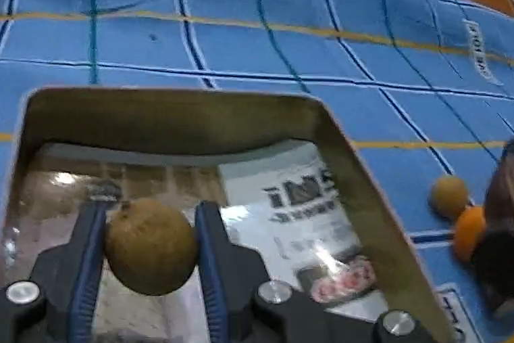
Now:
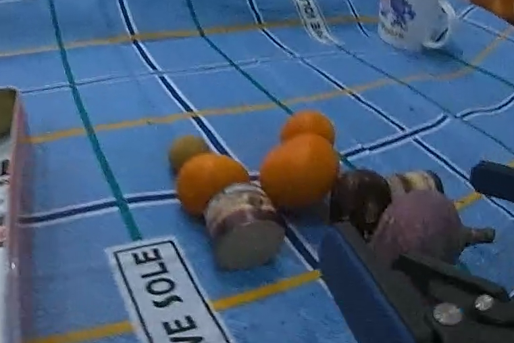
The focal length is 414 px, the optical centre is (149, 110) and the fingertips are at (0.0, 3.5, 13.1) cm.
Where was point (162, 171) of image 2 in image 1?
[426, 209]
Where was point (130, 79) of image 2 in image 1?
[352, 85]
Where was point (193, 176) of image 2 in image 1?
[472, 226]
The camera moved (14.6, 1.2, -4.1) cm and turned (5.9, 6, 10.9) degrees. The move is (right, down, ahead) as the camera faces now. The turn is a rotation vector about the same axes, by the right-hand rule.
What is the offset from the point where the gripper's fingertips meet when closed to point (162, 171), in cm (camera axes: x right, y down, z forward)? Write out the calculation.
In image 1: (426, 209)
Lens distortion: too large to triangulate
Depth ≈ 25.4 cm
Right of the camera = (x - centre x) × depth / focal length = (162 - 149) × 25.4 / 414 = 0.8 cm
Down from the camera = (y - centre y) × depth / focal length = (171 - 110) × 25.4 / 414 = 3.7 cm
Offset = (right, down, depth) - fingertips = (0.8, 3.7, 25.4) - (0.0, 3.5, 13.1) = (0.8, 0.2, 12.3) cm
Would closing now pinch that exact spot? no
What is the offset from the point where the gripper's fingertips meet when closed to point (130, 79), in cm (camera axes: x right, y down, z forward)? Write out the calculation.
In image 1: (352, 85)
Lens distortion: too large to triangulate
Depth ≈ 36.4 cm
Right of the camera = (x - centre x) × depth / focal length = (130 - 149) × 36.4 / 414 = -1.7 cm
Down from the camera = (y - centre y) × depth / focal length = (79 - 110) × 36.4 / 414 = -2.7 cm
Offset = (right, down, depth) - fingertips = (-1.7, -2.7, 36.4) - (0.0, 3.5, 13.1) = (-1.7, -6.2, 23.3) cm
Would closing now pinch that exact spot? no
